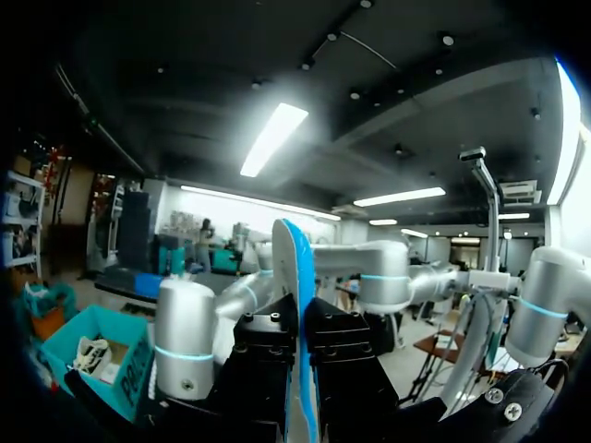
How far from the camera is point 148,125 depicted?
8.027ft

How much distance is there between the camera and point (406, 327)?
2860mm

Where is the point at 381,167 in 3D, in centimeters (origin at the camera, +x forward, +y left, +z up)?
(315.6, -144.6, 105.4)

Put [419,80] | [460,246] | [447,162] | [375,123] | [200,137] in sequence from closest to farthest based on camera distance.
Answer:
[419,80] < [375,123] < [447,162] < [200,137] < [460,246]

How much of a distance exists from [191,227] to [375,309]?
5.092 metres

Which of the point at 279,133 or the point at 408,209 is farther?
the point at 408,209

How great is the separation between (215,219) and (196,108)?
305.2cm

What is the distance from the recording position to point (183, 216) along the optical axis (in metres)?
4.478

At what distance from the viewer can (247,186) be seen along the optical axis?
4.702 m

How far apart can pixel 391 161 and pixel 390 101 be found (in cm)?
163.2

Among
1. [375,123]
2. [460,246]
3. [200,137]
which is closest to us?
[375,123]

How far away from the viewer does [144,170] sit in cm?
386.1

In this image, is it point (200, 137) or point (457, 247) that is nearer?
point (200, 137)

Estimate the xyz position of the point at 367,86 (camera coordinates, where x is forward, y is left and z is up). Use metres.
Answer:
(1.669, -0.752, 1.567)

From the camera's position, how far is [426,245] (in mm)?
4772

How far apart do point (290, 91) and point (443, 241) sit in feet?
17.692

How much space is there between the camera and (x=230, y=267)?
279.0 cm

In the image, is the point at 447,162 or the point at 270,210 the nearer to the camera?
the point at 447,162

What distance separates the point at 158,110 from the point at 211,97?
3.568ft

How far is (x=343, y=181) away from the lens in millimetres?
4208

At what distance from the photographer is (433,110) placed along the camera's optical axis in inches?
65.15

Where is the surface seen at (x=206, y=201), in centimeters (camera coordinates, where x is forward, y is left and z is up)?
(471.4, 248.5, 66.3)

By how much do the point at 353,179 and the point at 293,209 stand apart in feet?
6.206
